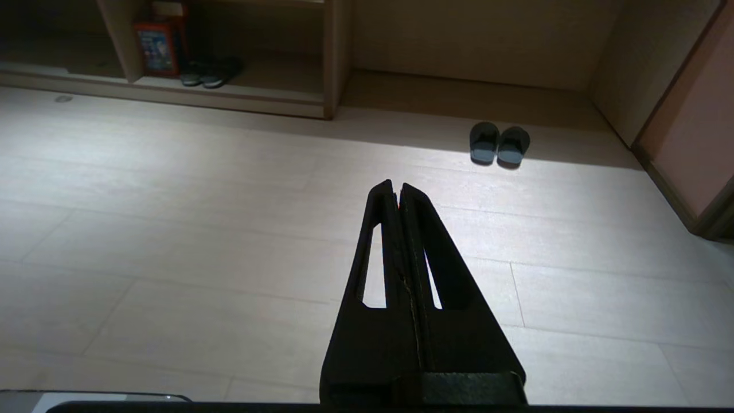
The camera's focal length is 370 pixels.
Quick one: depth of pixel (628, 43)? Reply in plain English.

Looking through the camera, pixel (628, 43) is about 1.49 m away.

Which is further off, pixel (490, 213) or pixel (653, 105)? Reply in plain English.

Of pixel (490, 213) and pixel (653, 105), the one with the larger depth is pixel (653, 105).

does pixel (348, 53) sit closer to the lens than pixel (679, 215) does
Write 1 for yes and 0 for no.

0

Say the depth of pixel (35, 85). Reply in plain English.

From where the picture was taken, pixel (35, 85) is about 1.51 m away.

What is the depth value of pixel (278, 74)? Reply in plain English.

Seen from the camera, pixel (278, 74) lies at a depth of 1.61 m.

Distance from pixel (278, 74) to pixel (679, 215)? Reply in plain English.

The direct distance between pixel (679, 215) and pixel (278, 74) works out to 1.57 m.

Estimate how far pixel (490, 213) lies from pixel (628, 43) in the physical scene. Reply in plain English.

The distance separating pixel (628, 43) and pixel (490, 213) is roughly 1.03 m.

